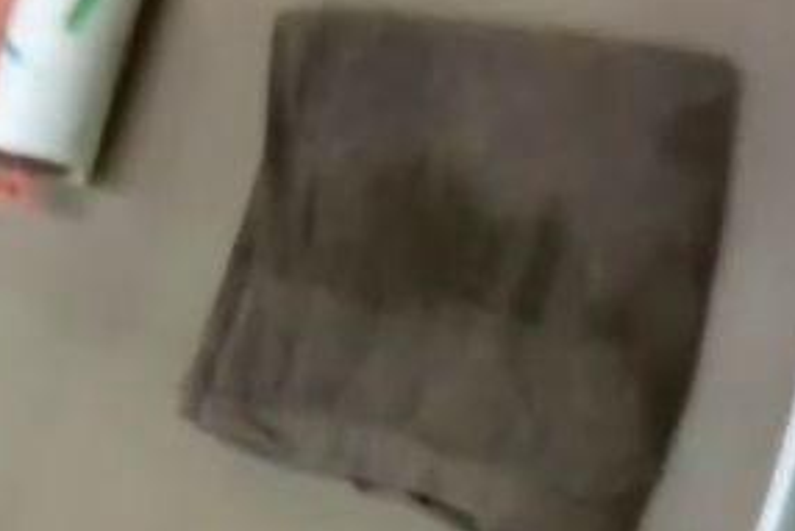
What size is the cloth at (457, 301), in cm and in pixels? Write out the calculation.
True span ~ 15.4 cm
Edge pixels: (408, 497), (527, 31)
Apparent span = sqrt((527 - 408)**2 + (497 - 31)**2) = 481 px
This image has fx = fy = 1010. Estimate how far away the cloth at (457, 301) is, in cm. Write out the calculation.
Depth = focal length * true span / apparent span = 1010 * 15.4 / 481 = 32.3 cm
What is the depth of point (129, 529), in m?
0.38
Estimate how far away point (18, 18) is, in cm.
35.4
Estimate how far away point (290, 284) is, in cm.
33.6
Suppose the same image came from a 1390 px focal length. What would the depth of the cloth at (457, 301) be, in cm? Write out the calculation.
Depth = focal length * true span / apparent span = 1390 * 15.4 / 481 = 44.5 cm
